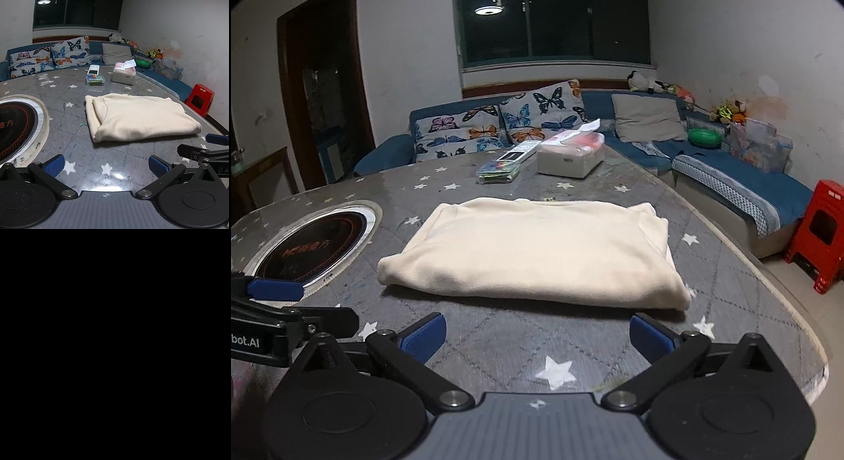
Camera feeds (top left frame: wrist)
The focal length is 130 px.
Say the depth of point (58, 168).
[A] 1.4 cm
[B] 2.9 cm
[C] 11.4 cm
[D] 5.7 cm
[C]

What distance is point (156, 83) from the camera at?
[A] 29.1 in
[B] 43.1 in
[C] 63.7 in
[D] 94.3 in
[C]

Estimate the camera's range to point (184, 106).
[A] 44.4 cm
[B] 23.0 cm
[A]

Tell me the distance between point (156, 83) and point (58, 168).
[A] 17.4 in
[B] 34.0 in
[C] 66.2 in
[C]

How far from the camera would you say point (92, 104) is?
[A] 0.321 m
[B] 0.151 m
[A]

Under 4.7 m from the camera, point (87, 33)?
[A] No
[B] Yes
[B]

